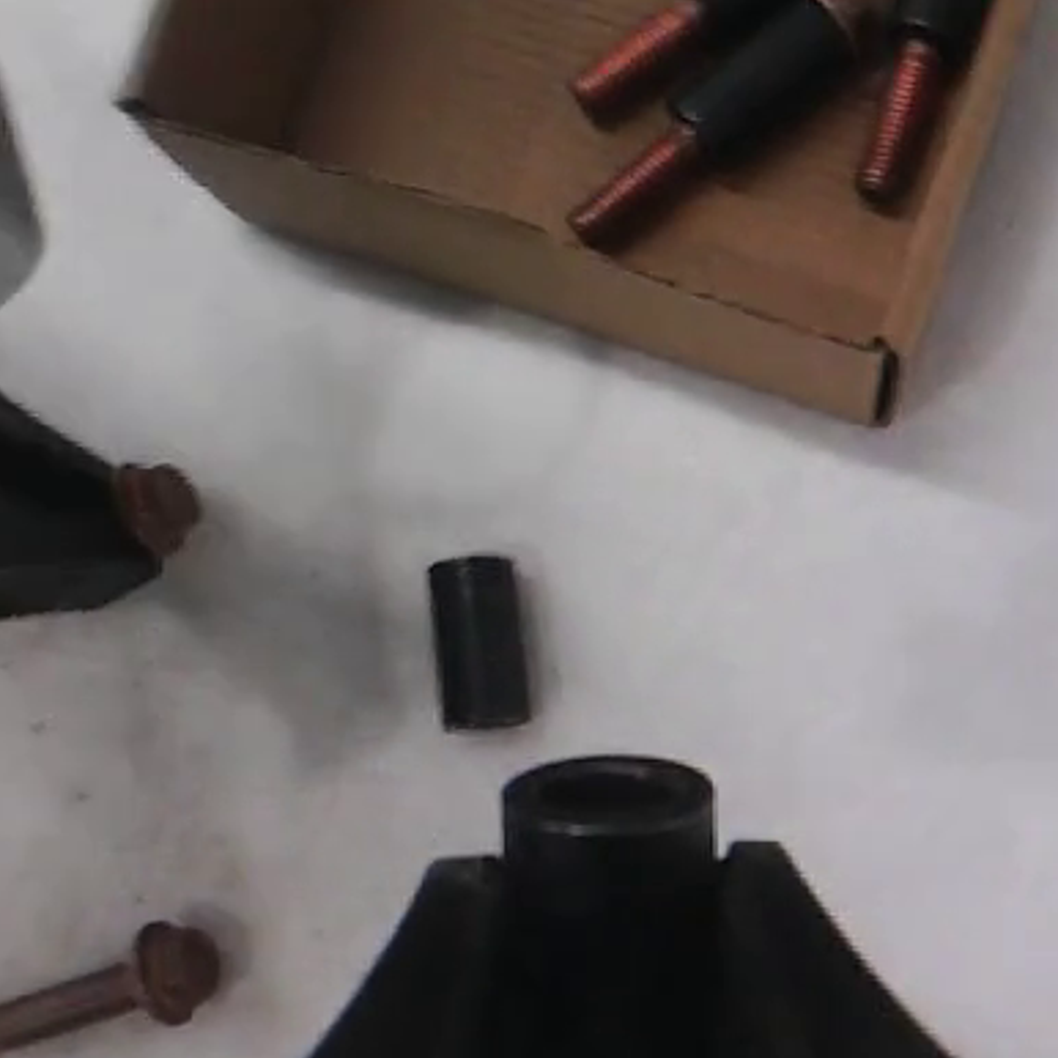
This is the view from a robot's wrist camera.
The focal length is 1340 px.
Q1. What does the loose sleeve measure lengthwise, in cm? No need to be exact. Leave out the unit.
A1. 3

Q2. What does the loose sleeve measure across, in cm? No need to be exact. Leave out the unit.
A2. 2

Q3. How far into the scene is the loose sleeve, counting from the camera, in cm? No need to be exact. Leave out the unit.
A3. 26

